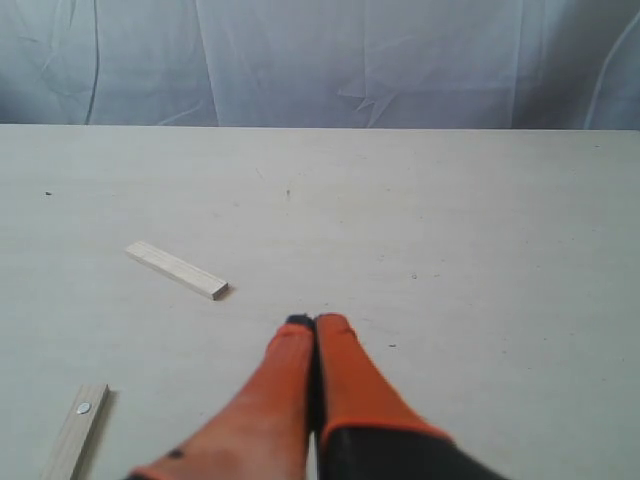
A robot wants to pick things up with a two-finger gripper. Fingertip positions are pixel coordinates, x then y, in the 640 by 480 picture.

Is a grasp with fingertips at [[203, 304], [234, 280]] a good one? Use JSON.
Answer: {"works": false, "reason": "off_balance"}

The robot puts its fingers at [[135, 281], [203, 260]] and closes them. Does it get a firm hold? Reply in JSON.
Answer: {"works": true}

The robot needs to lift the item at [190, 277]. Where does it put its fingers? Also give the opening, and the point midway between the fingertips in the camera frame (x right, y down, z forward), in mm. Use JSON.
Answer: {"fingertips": [[155, 285], [190, 260]], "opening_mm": 39, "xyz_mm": [-124, 45, 422]}

